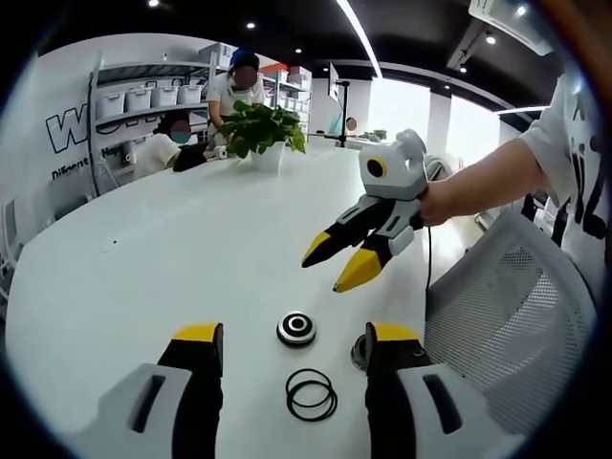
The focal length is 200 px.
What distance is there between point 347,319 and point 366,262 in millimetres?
97

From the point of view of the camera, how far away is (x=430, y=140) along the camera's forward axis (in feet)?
12.85

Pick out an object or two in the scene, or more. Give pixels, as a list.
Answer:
- dark ceiling (278, 24)
- white wall (63, 90)
- big wall sign (69, 123)

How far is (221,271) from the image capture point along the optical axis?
11.42 inches

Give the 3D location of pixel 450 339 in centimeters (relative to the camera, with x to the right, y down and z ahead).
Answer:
(18.8, 13.7, 18.1)

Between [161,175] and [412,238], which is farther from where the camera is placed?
[161,175]

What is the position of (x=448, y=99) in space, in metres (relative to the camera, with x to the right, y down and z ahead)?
(3.620, -3.313, 3.219)

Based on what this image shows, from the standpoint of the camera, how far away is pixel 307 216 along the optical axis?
46.7 cm

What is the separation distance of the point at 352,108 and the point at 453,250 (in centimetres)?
434.9

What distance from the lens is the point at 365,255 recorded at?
0.594 feet

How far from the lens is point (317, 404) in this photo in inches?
5.38

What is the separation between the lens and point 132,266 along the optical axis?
0.27 metres

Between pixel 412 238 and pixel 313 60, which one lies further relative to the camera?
pixel 313 60

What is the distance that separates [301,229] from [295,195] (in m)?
0.19

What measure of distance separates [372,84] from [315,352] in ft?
18.70

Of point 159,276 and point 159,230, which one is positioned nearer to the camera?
point 159,276

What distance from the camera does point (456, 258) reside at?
1.60 metres

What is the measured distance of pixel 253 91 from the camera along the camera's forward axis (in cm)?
117.6
